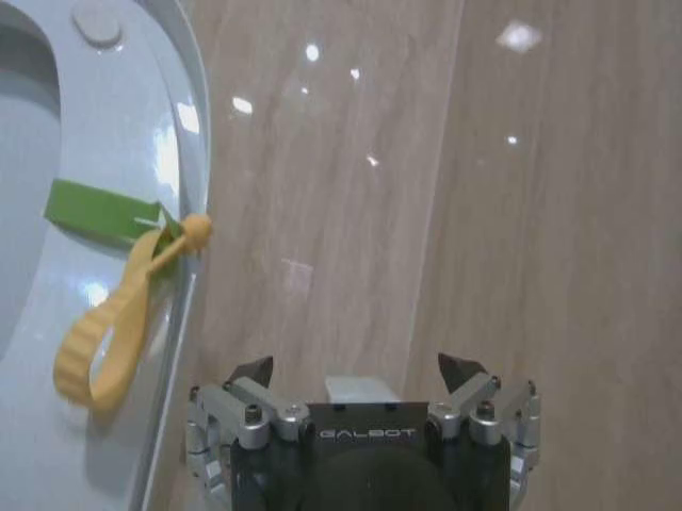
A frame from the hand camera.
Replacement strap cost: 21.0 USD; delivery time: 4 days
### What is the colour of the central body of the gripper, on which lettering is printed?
The central body of the gripper is black.

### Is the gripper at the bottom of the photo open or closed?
Open

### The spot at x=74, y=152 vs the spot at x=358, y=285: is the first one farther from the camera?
No

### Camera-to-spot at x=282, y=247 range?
Approx. 0.57 m

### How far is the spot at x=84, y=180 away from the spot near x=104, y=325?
Approx. 0.10 m

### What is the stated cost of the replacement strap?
The stated cost of the replacement strap is 21.0 USD.

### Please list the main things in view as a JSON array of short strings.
["robot gripper", "glossy floor", "white curved surface", "yellow looped strap", "green strip"]

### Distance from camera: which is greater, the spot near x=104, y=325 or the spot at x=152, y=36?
The spot at x=152, y=36

